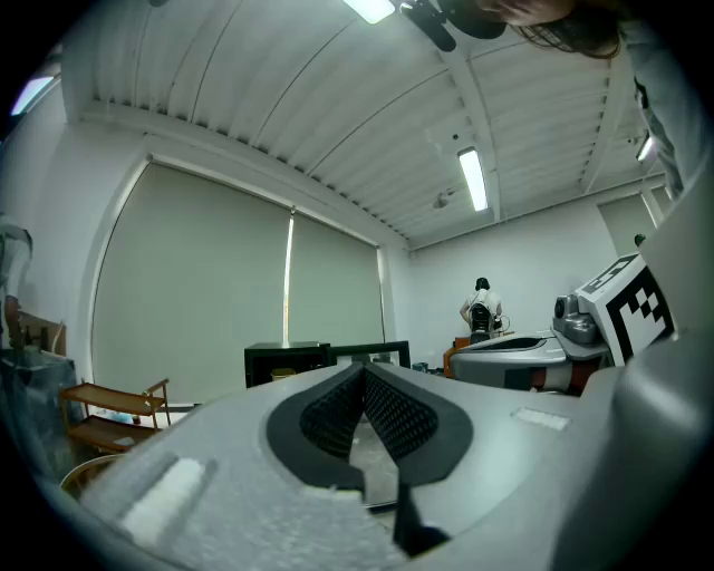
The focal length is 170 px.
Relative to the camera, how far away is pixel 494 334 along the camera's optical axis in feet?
6.25

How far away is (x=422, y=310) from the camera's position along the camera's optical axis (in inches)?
135.59

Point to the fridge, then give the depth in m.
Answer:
(285,360), 0.776 m

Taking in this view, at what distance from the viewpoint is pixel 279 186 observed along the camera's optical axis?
5.557 feet

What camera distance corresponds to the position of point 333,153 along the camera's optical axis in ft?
5.27

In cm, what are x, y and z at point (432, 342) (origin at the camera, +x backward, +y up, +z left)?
(-317.5, -123.1, -148.8)

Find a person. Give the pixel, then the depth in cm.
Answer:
(481, 311), 204.9 cm

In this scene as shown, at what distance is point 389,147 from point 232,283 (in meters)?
2.14

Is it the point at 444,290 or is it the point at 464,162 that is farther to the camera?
the point at 444,290

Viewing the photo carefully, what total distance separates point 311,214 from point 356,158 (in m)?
0.92

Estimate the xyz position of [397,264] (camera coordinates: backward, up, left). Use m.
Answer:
(-3.291, 0.358, -0.764)

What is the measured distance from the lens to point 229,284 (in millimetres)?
1312

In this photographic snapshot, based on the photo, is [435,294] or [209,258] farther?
[435,294]

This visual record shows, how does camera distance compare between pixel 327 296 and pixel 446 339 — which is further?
pixel 446 339

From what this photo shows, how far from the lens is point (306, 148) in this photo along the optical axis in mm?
1512

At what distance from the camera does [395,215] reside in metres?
2.83

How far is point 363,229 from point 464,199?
1761 mm

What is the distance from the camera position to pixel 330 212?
2.27 m

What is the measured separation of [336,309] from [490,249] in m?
3.02
